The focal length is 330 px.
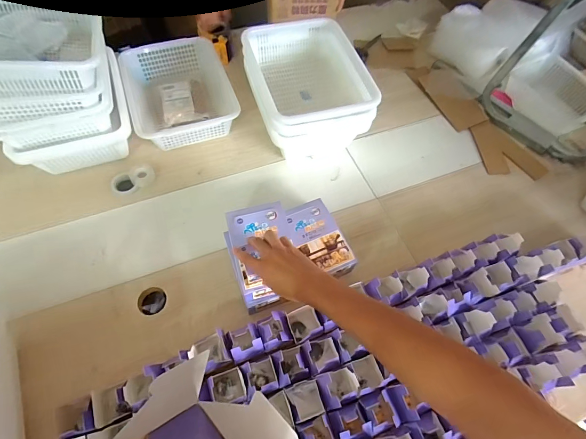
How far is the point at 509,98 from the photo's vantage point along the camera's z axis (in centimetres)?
110.8

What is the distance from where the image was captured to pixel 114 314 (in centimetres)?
71.8

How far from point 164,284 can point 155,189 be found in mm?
264

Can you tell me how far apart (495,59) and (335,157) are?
67.5 centimetres

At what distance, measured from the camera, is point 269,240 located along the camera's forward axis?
1.836ft

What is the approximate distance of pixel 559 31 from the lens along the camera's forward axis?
1.074 m

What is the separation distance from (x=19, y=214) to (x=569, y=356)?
48.82 inches

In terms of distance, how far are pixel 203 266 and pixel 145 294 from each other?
139 mm

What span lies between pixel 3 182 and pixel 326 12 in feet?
3.481

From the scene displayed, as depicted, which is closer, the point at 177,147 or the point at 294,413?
the point at 294,413

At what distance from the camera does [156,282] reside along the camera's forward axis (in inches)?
29.74

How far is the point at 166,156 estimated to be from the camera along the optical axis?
2.932ft

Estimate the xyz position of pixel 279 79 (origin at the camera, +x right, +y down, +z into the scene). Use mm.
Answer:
(-39, -405, 963)

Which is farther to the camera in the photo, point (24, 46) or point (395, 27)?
point (395, 27)

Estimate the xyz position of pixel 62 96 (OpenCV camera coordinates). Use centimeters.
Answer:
(-48.7, -26.1, 70.6)

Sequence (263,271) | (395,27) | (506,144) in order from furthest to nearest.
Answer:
(395,27)
(506,144)
(263,271)

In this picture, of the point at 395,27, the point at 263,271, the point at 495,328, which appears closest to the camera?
the point at 263,271

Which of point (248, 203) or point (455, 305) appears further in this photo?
point (248, 203)

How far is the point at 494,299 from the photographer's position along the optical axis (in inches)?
27.18

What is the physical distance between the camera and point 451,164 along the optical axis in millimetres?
969

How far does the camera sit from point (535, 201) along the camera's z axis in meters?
0.937

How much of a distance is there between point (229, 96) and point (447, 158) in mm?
649

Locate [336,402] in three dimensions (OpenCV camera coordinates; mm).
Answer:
(74, 316, 577)
